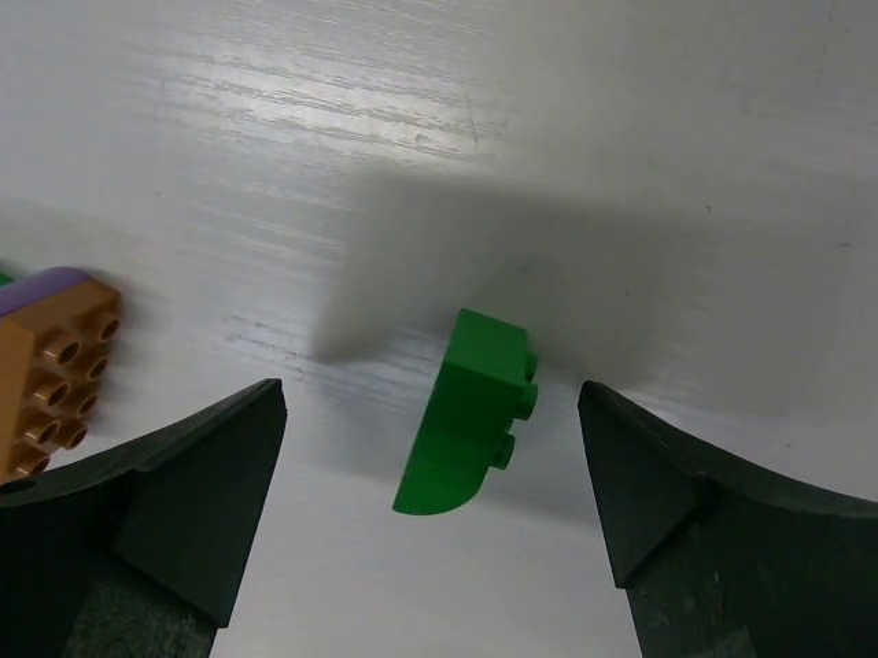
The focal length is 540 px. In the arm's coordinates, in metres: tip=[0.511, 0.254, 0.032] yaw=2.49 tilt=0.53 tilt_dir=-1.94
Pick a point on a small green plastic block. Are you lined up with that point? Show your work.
Small green plastic block: pixel (486, 390)
Spot straight below the gripper: (429, 394)
Offset right in the picture: about 0.017 m
Offset up in the picture: about 0.012 m
Picture right, in the arm's axes = (cos(yaw), sin(yaw)) = (cos(2.49), sin(2.49)) = (-0.795, 0.606)
Picture up, in the arm's axes = (-sin(yaw), cos(yaw)) = (-0.606, -0.795)
Move = offset right * picture right + offset up * picture up = 0.017 * (-0.795, 0.606) + 0.012 * (-0.606, -0.795) = (-0.021, 0.001) m
New position = tip + move = (0.511, 0.254) + (-0.021, 0.001) = (0.490, 0.255) m
Distance to move = sqrt((-0.021)^2 + 0.001^2) = 0.021 m
Lined up (within 0.02 m)? 0.021 >= 0.02, so no
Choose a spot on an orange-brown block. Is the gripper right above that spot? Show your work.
Orange-brown block: pixel (56, 342)
Spot straight below the gripper: (429, 394)
Offset right in the picture: about -0.097 m
Offset up in the picture: about 0.017 m
Picture right, in the arm's axes = (cos(yaw), sin(yaw)) = (cos(2.49), sin(2.49)) = (-0.795, 0.606)
Picture up, in the arm's axes = (-sin(yaw), cos(yaw)) = (-0.606, -0.795)
Move = offset right * picture right + offset up * picture up = -0.097 * (-0.795, 0.606) + 0.017 * (-0.606, -0.795) = (0.067, -0.072) m
New position = tip + move = (0.511, 0.254) + (0.067, -0.072) = (0.578, 0.182) m
Distance to move = sqrt(0.067^2 + (-0.072)^2) = 0.098 m
Lined up (within 0.02 m)? 0.098 >= 0.02, so no
